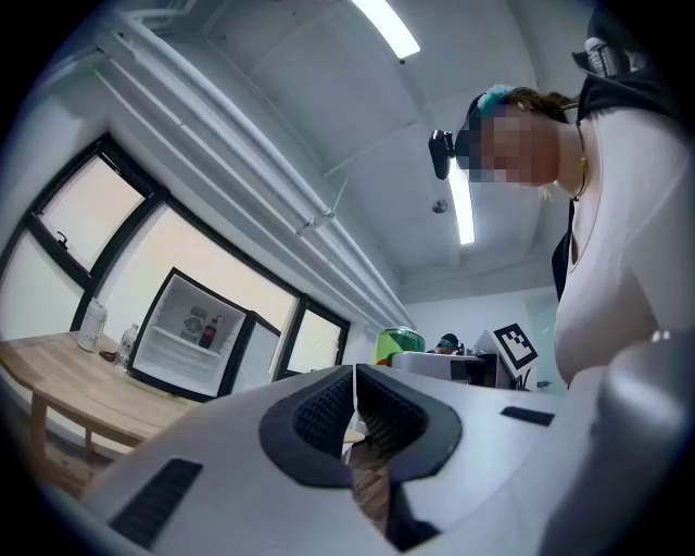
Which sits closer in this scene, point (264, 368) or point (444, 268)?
point (264, 368)

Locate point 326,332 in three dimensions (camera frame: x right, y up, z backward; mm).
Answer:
(-300, -706, -2083)

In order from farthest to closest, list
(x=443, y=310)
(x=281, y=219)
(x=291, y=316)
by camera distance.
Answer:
1. (x=443, y=310)
2. (x=291, y=316)
3. (x=281, y=219)

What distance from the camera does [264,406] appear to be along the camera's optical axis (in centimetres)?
5.4

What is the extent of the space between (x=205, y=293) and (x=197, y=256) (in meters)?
0.802

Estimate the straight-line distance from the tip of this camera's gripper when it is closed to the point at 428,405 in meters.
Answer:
0.062

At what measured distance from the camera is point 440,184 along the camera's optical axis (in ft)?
5.950

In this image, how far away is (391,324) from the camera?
2.830m

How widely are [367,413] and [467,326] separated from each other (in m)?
3.097

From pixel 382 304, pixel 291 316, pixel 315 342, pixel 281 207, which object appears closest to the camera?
pixel 281 207

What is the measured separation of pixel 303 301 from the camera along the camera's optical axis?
5.900 feet

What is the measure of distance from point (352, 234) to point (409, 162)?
1202mm

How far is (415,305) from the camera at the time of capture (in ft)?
10.133

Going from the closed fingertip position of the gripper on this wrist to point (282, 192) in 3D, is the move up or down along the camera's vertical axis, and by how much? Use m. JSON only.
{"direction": "up", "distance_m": 0.676}

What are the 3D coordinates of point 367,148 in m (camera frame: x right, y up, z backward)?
(0.210, 1.496, -1.567)

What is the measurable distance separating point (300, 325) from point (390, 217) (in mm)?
2027

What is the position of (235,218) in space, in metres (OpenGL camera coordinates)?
(-0.878, 0.467, -1.071)

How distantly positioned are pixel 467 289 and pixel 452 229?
1163 millimetres

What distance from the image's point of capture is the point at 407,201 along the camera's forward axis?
2156 mm

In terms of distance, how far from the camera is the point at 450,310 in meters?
2.666

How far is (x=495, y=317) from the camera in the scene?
2144 millimetres

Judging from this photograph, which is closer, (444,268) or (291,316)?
(291,316)

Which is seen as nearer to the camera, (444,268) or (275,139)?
(275,139)

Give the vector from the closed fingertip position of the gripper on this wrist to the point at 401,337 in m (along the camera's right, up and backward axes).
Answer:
(0.053, -0.014, -0.070)

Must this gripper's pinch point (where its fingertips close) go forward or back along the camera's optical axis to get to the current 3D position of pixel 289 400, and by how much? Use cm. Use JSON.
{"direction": "back", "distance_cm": 4.9}

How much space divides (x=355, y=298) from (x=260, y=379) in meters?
1.548

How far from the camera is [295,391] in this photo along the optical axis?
69 millimetres
